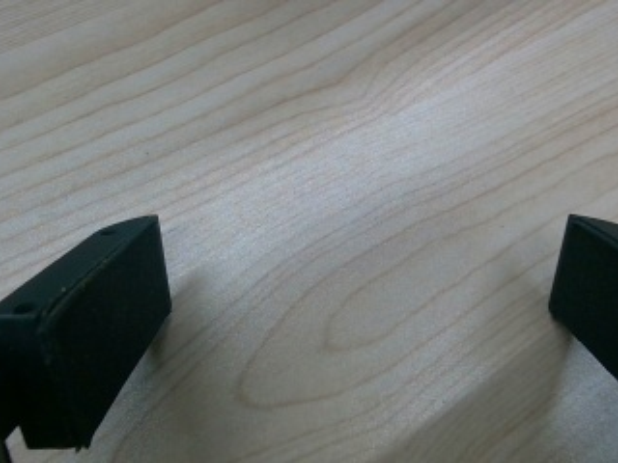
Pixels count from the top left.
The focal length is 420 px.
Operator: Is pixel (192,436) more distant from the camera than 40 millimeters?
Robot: Yes
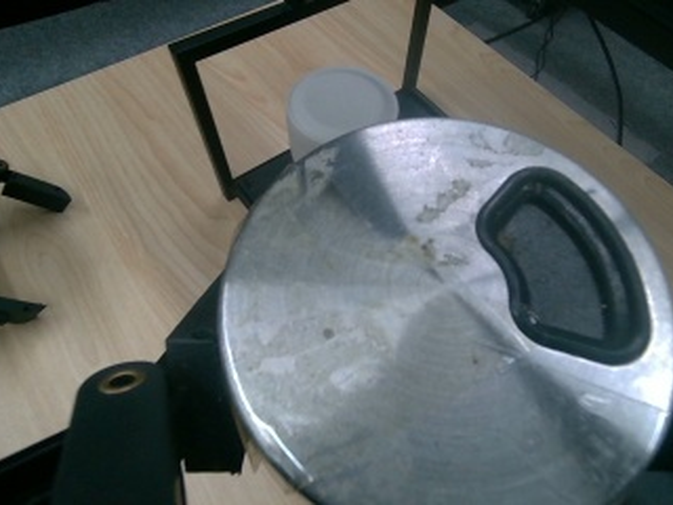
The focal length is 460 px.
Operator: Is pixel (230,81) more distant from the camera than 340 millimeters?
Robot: Yes
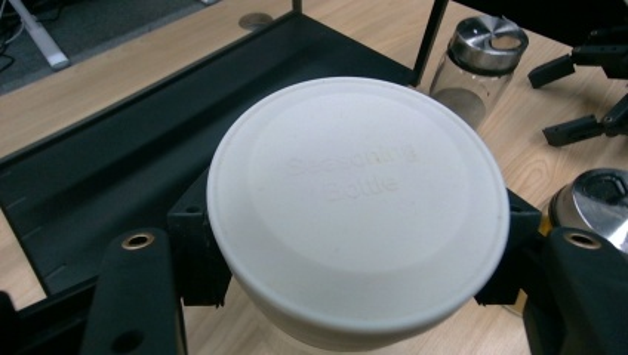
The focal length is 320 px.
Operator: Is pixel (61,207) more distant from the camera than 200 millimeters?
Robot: Yes
